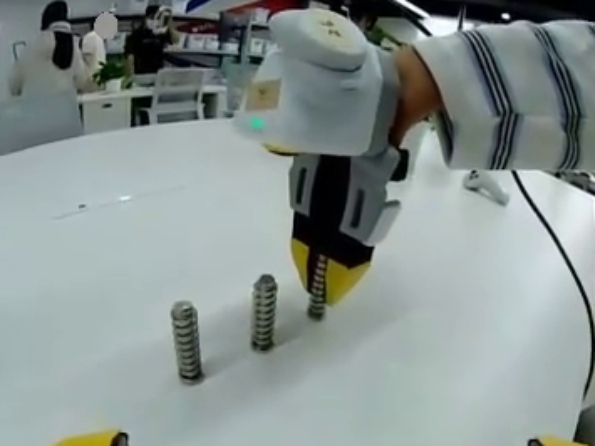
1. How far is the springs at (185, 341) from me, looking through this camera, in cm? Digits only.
19.1
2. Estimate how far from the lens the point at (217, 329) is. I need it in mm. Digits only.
258
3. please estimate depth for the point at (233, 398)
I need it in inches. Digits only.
7.9
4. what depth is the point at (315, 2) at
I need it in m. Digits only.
5.696
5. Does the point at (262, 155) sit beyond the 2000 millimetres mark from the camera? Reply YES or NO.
NO.
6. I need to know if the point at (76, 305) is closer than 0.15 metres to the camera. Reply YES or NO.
NO.
